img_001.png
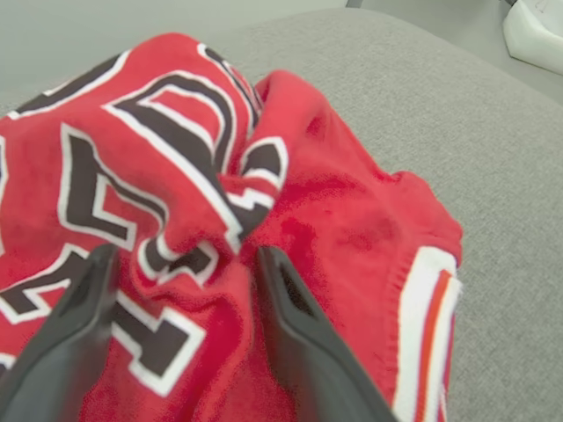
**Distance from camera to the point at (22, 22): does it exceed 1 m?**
No

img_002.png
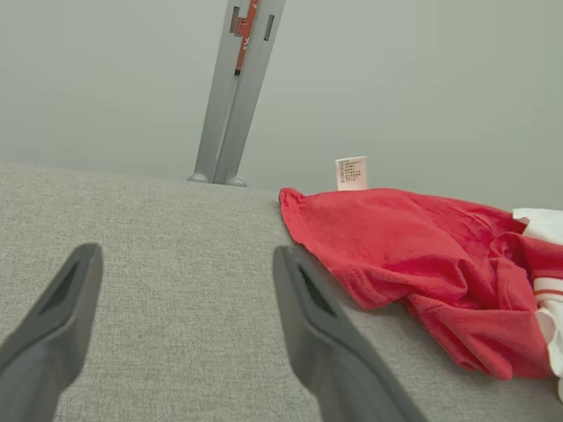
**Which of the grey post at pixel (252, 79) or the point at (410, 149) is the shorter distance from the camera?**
The grey post at pixel (252, 79)

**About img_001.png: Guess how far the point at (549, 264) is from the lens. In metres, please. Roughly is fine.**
0.30 m

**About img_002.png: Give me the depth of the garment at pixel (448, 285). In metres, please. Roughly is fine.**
0.29 m

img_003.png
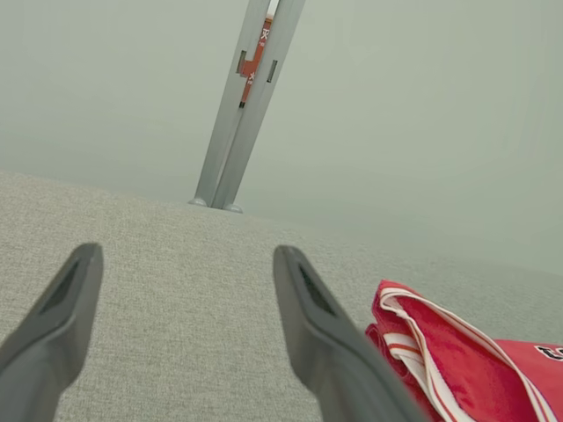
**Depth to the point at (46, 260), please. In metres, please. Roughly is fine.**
0.28 m

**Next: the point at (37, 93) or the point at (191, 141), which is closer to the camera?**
The point at (37, 93)

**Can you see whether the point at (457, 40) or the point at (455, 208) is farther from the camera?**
The point at (455, 208)

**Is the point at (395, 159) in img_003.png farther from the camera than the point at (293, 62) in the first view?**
Yes

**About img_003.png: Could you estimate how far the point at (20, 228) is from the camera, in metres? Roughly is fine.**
0.30 m

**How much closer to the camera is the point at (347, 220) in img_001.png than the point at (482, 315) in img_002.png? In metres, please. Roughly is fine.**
0.14 m

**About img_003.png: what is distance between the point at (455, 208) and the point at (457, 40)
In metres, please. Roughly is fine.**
0.33 m

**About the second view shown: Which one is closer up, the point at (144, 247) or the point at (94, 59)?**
The point at (144, 247)

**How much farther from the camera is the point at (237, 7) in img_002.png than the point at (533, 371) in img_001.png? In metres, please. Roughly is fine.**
0.39 m

